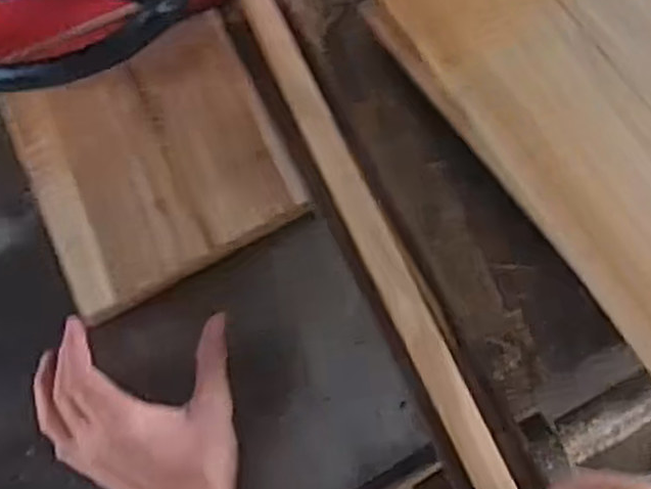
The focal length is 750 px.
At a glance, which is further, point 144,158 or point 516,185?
point 144,158

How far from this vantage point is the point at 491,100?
57.2cm

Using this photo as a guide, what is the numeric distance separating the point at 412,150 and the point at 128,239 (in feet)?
0.77

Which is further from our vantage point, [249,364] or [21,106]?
[21,106]

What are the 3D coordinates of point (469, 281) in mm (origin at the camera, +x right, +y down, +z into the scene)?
(116, 29, 590)

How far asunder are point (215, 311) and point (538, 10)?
0.35 meters

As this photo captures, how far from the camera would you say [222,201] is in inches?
24.80

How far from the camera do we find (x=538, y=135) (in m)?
0.56

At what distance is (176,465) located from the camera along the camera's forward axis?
1.734 ft

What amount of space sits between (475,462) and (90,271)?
326mm

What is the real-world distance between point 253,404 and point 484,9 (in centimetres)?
35.6

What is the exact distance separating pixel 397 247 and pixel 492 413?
139 mm

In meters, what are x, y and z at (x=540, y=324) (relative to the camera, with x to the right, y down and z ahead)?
(0.171, 0.064, 0.581)

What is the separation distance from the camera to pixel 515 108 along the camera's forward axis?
565mm

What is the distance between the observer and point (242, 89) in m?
0.66

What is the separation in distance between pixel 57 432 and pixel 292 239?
205 millimetres

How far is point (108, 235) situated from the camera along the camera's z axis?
2.076 ft

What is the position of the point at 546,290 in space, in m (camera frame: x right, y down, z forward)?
(0.178, 0.037, 0.588)

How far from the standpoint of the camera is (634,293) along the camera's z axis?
509mm

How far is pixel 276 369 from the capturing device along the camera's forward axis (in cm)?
60.3
